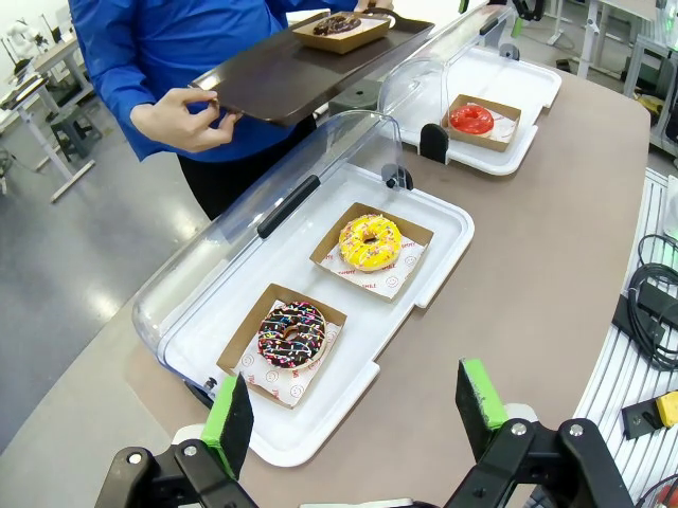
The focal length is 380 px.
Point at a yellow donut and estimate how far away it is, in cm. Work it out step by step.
Location: (371, 238)
Endpoints: (342, 256), (397, 229)
Apparent size = √((397 − 342)² + (256 − 229)²) = 61 px
True size ≈ 9.1 cm
Depth = focal length × true size / apparent size = 380 × 9.1 / 61 = 56.7 cm
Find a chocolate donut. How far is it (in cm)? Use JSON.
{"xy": [300, 318], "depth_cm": 50.1}
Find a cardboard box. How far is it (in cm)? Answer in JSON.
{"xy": [510, 111], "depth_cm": 70.3}
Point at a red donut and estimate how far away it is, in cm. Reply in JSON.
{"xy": [469, 119], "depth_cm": 68.6}
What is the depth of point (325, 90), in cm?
46.8
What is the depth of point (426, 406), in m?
0.448
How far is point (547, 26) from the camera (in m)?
2.733
